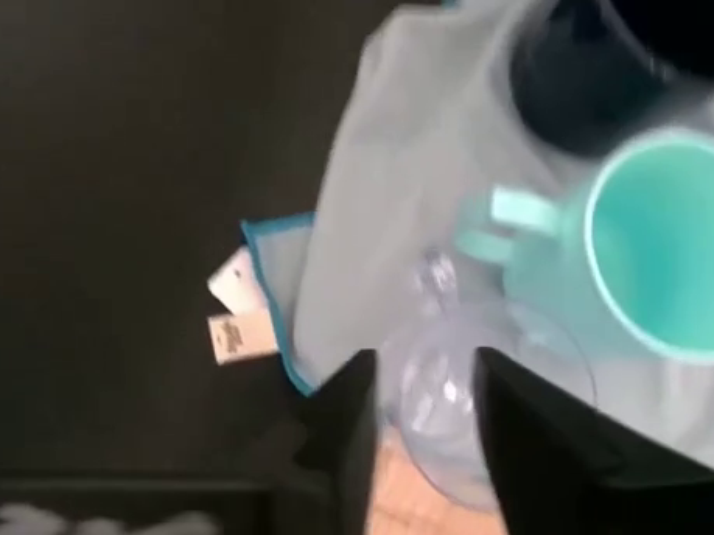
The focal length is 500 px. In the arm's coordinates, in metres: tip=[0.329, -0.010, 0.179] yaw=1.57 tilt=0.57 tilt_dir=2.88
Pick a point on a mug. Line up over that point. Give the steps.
Mug: at (619, 61)
Going straight down, the gripper lands at: (344, 372)
Offset right in the image: about 0.098 m
Offset up in the image: about 0.124 m
Image right, in the arm's axes = (cos(yaw), sin(yaw)) = (cos(1.57), sin(1.57)) = (0.001, 1.000)
Image up, in the arm's axes = (-sin(yaw), cos(yaw)) = (-1.000, 0.001)
Move = offset right * image right + offset up * image up = 0.098 * (0.001, 1.000) + 0.124 * (-1.000, 0.001) = (-0.124, 0.098) m
Target = tip + move = (0.329, -0.010) + (-0.124, 0.098) = (0.205, 0.088) m
Distance to move = sqrt((-0.124)^2 + 0.098^2) = 0.158 m
Lined up before moving (within 0.02 m)? 0.158 >= 0.02, so no
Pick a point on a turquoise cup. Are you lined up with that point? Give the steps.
Turquoise cup: at (647, 258)
Going straight down, the gripper lands at: (344, 372)
Offset right in the image: about 0.136 m
Offset up in the image: about 0.053 m
Image right, in the arm's axes = (cos(yaw), sin(yaw)) = (cos(1.57), sin(1.57)) = (0.001, 1.000)
Image up, in the arm's axes = (-sin(yaw), cos(yaw)) = (-1.000, 0.001)
Move = offset right * image right + offset up * image up = 0.136 * (0.001, 1.000) + 0.053 * (-1.000, 0.001) = (-0.053, 0.136) m
Target = tip + move = (0.329, -0.010) + (-0.053, 0.136) = (0.276, 0.126) m
Distance to move = sqrt((-0.053)^2 + 0.136^2) = 0.146 m
Lined up (within 0.02 m)? 0.146 >= 0.02, so no
